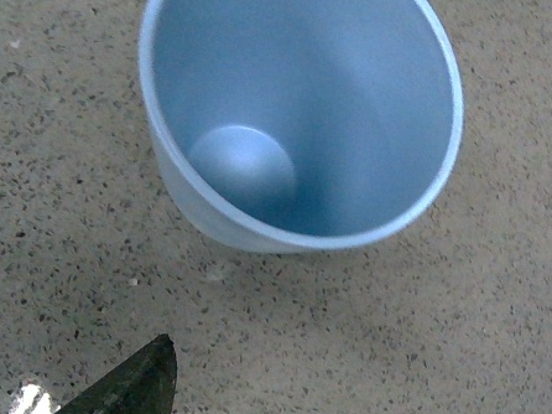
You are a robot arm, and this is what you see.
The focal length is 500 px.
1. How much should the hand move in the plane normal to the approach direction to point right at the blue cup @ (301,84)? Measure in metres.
Left by 0.021 m, up by 0.035 m
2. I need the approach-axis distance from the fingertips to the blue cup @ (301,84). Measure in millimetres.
106 mm
